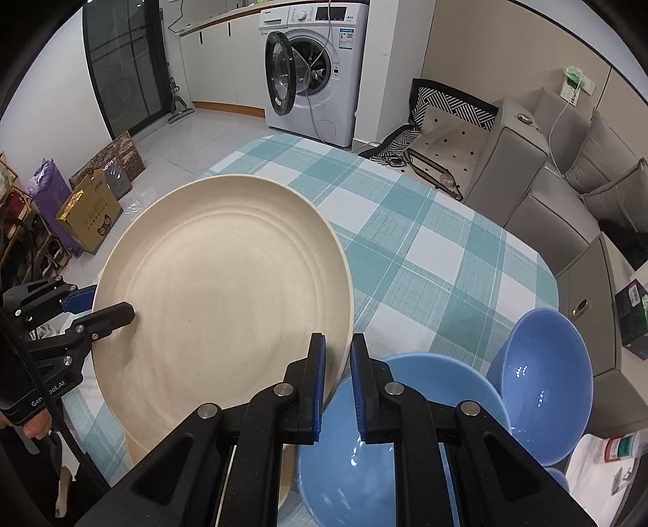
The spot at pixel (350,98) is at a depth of 0.970 metres.
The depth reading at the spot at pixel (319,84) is 0.952 metres.
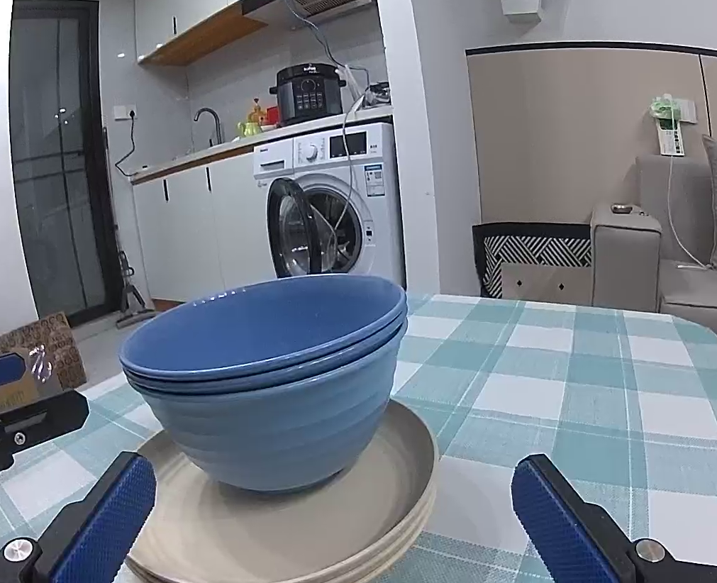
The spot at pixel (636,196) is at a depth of 1.456 metres.
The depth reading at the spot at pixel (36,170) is 1.900 metres.
